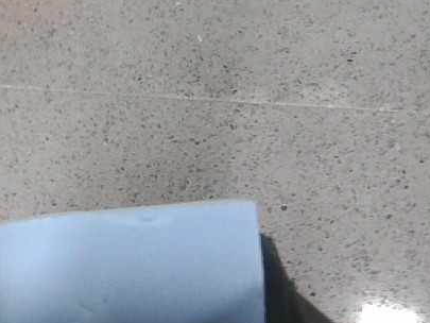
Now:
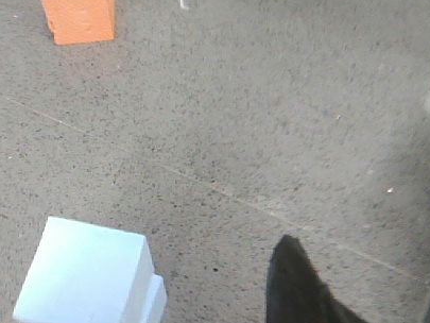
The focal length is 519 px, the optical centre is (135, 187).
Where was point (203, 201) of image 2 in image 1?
[232, 123]
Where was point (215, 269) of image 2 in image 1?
[283, 207]
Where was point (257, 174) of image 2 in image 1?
[290, 61]
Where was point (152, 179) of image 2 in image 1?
[154, 118]
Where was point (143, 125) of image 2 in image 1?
[117, 52]
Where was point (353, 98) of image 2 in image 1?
out of view
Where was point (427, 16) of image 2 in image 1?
out of view
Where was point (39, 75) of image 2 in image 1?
out of view
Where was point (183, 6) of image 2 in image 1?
out of view
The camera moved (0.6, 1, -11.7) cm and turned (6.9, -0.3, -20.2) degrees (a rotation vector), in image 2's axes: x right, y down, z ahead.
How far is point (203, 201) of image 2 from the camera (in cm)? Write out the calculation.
In image 1: (232, 123)
Lens distortion: small
Corrected for the turn = (232, 123) rotated by (-6.9, 0.3, 20.2) degrees = (240, 222)
Disparity in x = 240 − 203 = 37 px
Pixels from centre = 240 − 135 = 105 px
Depth = (focal length × move right − pixels from centre × move ahead) ÷ disparity = (519 × 0.6 − 105 × (-11.7)) ÷ 37 = (311.4 − (-1228.5)) ÷ 37 = 1539.9 ÷ 37 = 41.6 cm
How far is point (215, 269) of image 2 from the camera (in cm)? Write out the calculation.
In image 1: (283, 207)
Lens distortion: small
Corrected for the turn = (283, 207) rotated by (-6.9, 0.3, 20.2) degrees = (261, 321)
Disparity in y = 321 − 269 = 52 px
Pixels from centre = 321 − 187 = 134 px
Depth = (focal length × move down − pixels from centre × move ahead) ÷ disparity = (519 × 1 − 134 × (-11.7)) ÷ 52 = (519 − (-1567.8)) ÷ 52 = 2086.8 ÷ 52 = 40.1 cm
